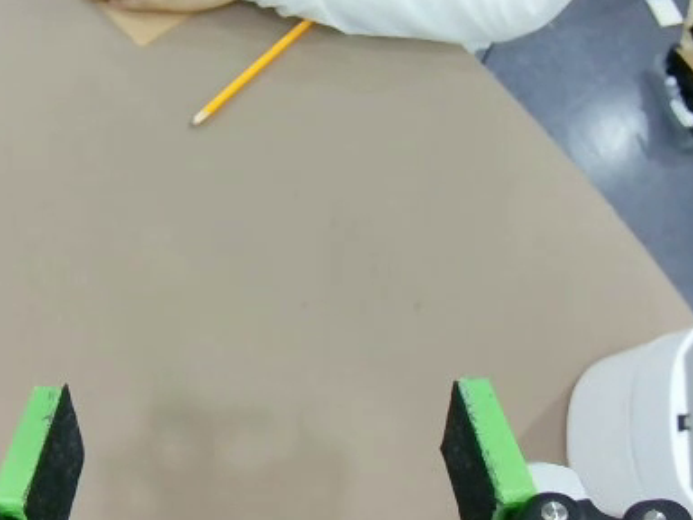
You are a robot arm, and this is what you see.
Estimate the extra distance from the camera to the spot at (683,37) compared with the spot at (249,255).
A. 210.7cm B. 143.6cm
B.
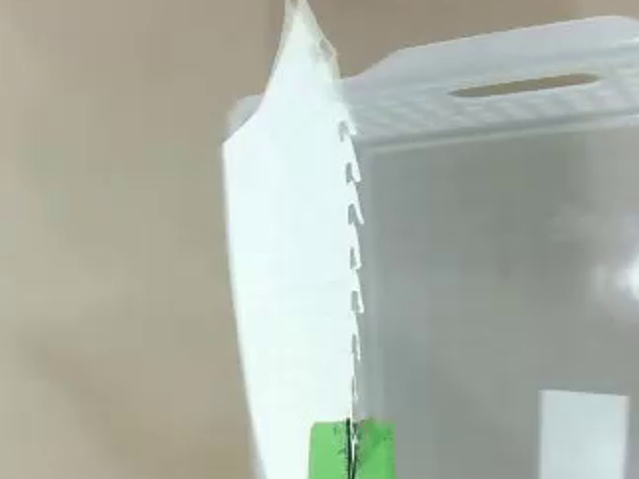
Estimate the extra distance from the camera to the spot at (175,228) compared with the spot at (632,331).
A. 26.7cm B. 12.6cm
B.
